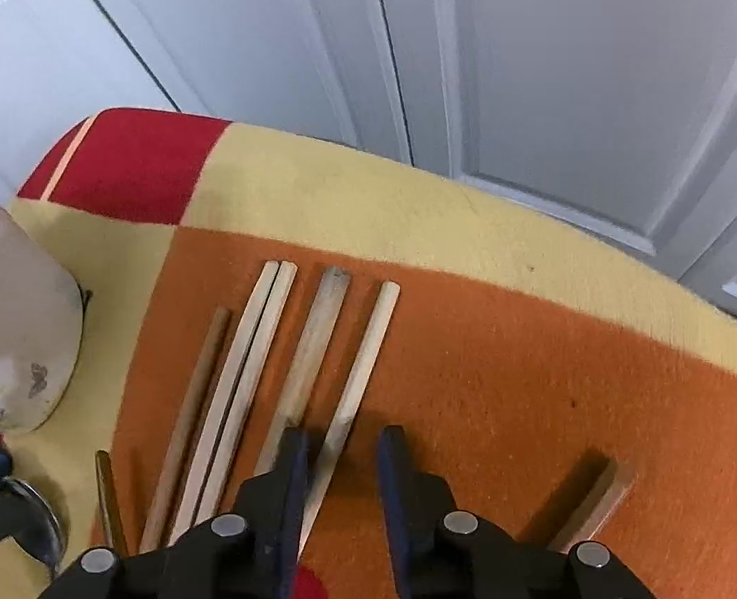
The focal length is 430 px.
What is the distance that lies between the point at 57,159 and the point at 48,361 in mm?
173

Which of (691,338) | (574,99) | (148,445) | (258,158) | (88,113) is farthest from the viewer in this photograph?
(88,113)

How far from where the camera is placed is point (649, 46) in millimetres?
275

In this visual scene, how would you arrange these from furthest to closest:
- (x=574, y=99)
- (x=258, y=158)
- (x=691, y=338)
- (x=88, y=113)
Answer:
(x=88, y=113) → (x=574, y=99) → (x=258, y=158) → (x=691, y=338)

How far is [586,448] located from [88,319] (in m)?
0.20

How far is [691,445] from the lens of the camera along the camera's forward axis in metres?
0.10

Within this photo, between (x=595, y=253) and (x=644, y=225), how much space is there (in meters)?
0.48

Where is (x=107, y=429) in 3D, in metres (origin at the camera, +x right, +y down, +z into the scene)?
(-0.103, 0.050, 0.143)

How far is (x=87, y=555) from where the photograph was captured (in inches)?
2.26

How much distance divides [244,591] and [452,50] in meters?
0.48

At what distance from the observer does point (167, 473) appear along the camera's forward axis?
128 mm

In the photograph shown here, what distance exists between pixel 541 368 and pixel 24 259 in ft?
0.64

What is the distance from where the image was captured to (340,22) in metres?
0.42

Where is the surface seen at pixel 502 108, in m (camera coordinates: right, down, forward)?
(0.156, -0.221, 0.446)

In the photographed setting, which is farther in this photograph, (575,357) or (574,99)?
(574,99)

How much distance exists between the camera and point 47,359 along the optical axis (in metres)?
0.14

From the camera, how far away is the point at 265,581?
0.06 m

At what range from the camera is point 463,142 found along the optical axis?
535 millimetres

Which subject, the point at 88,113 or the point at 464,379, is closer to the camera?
the point at 464,379

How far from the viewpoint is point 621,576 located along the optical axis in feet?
0.18

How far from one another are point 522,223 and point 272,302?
0.09m

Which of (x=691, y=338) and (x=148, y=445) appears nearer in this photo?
(x=691, y=338)

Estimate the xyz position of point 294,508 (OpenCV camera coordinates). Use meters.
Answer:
(-0.016, 0.045, 0.085)
